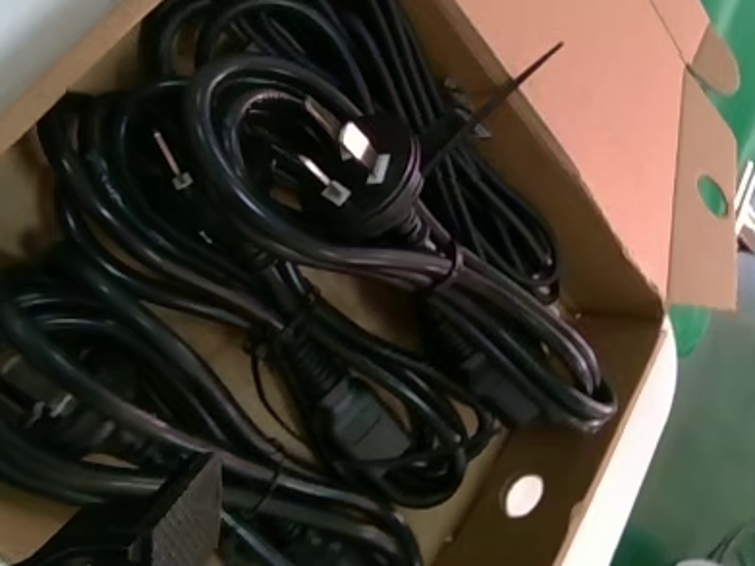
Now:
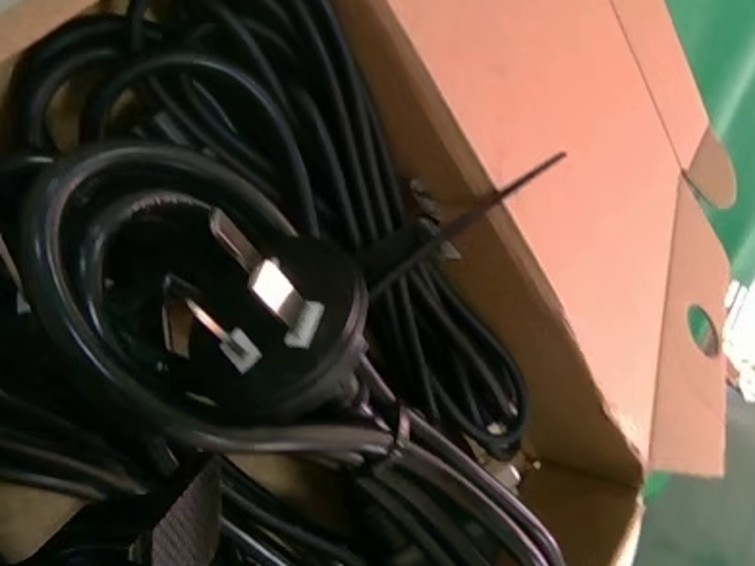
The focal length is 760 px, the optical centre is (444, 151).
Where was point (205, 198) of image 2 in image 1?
[296, 94]
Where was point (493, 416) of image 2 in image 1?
[533, 267]
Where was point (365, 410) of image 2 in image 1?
[429, 244]
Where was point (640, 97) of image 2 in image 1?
[639, 2]
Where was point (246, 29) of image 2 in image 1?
out of view
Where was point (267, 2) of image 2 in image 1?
out of view
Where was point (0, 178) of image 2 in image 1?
[152, 97]
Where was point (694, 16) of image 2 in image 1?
out of view
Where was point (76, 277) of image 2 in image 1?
[222, 147]
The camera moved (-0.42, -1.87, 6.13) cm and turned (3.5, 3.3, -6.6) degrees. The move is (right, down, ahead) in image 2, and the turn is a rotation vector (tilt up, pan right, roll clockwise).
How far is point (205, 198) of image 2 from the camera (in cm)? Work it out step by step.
In image 1: (296, 94)
Lens distortion: small
Without the rotation = (296, 94) rotated by (-3.5, -3.3, 6.6) degrees = (256, 121)
Shift in y = 121 - 198 = -77 px
Pixels from centre = 121 - 151 = -30 px
Depth = (focal length * move down - pixels from centre * move ahead) / shift = (760 * (-1.87) - (-30) * 6.13) / (-77) = (-1421.2 - (-183.9)) / (-77) = -1237.3 / (-77) = 16.1 cm
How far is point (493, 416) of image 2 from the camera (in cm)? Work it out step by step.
In image 1: (533, 267)
Lens distortion: small
Without the rotation = (533, 267) rotated by (-3.5, -3.3, 6.6) degrees = (473, 321)
Shift in y = 321 - 416 = -95 px
Pixels from centre = 321 - 151 = 170 px
Depth = (focal length * move down - pixels from centre * move ahead) / shift = (760 * (-1.87) - 170 * 6.13) / (-95) = (-1421.2 - 1042.1) / (-95) = -2463.3 / (-95) = 25.9 cm
